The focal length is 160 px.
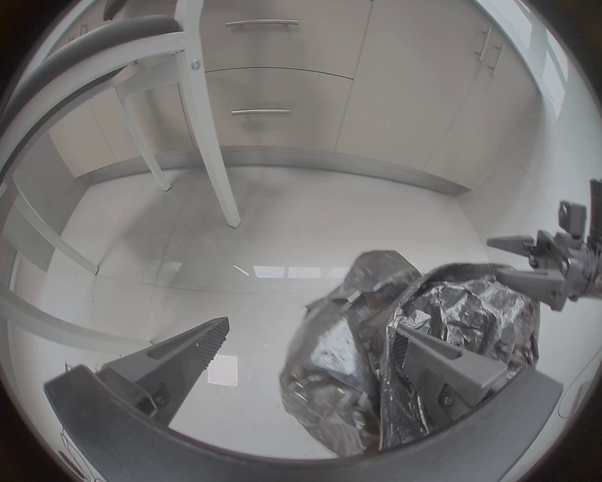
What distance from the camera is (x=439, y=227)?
0.533 meters

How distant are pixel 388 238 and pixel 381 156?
0.931 ft

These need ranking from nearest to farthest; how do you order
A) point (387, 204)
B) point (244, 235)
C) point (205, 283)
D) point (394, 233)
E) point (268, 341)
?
point (268, 341) < point (205, 283) < point (244, 235) < point (394, 233) < point (387, 204)

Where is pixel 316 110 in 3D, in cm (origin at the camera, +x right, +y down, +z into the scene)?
(4.1, -35.0, 36.4)

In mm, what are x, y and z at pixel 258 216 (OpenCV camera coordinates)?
(-118, -69, 445)

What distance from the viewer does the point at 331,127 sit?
40.7 centimetres

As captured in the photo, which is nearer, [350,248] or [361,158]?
[350,248]

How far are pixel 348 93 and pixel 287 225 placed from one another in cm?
39.4

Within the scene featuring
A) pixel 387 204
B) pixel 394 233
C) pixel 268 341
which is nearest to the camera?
pixel 268 341

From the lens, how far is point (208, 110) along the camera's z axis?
0.584 ft

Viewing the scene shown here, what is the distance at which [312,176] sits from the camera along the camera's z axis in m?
0.567

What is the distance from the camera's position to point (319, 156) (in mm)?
546

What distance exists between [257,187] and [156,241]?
349 mm

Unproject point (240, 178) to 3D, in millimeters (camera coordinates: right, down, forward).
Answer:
(-208, -214, 521)

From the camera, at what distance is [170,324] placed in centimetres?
26.8

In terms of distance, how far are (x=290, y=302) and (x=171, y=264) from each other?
1.017 feet

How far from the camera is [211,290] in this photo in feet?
1.064

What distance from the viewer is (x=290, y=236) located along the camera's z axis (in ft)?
1.385

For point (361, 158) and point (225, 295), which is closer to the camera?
point (225, 295)

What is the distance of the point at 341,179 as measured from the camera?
22.85 inches

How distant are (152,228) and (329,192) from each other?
0.574 m

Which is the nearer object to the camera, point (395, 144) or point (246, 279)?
point (246, 279)

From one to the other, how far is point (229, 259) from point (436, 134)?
2.444 feet
